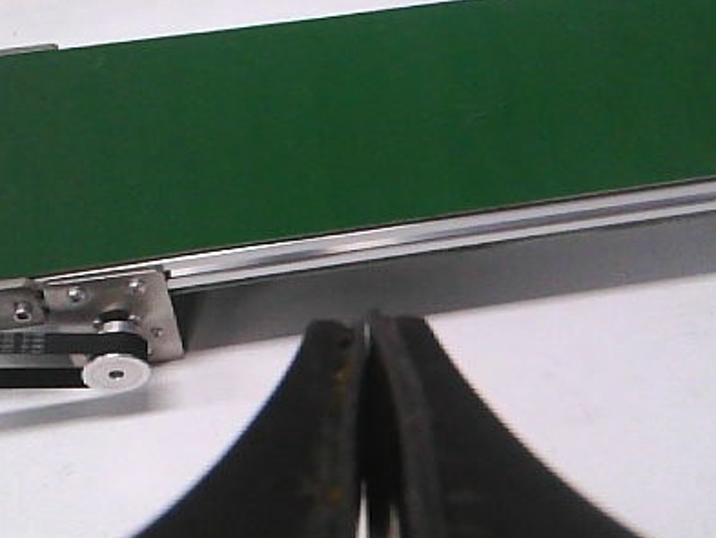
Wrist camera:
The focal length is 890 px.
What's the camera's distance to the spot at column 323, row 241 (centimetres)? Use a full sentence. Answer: The spot at column 323, row 241 lies at roughly 38 centimetres from the camera.
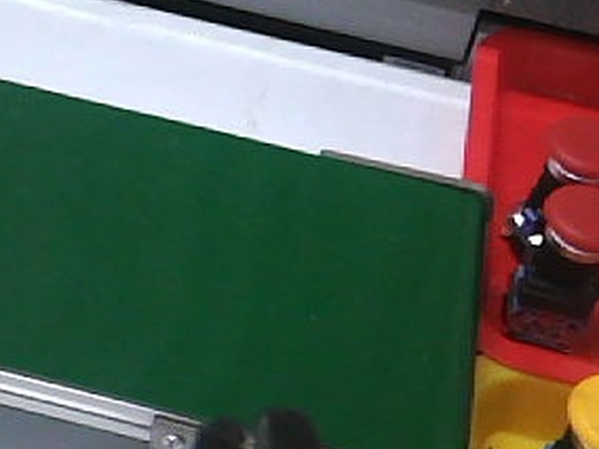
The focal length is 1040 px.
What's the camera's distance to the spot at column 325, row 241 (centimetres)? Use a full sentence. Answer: The spot at column 325, row 241 lies at roughly 43 centimetres from the camera.
